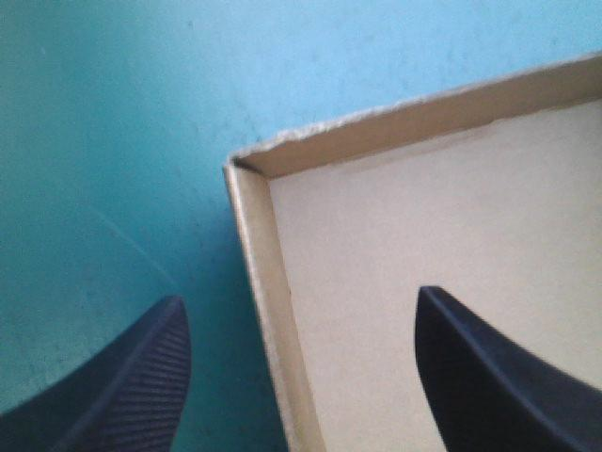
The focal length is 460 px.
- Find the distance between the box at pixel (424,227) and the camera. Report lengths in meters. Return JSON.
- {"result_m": 0.267}
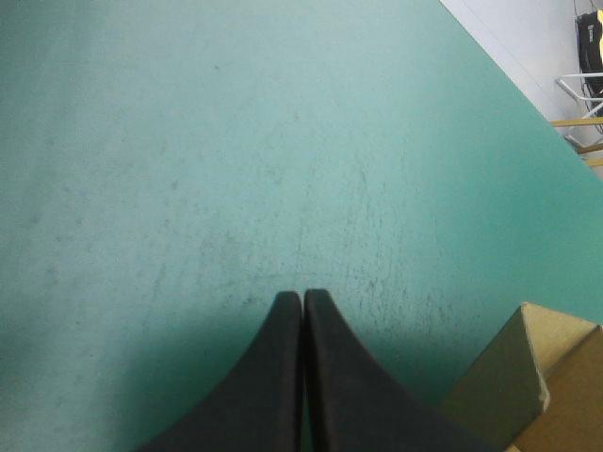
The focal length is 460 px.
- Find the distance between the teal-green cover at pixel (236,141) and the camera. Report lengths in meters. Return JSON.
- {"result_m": 0.291}
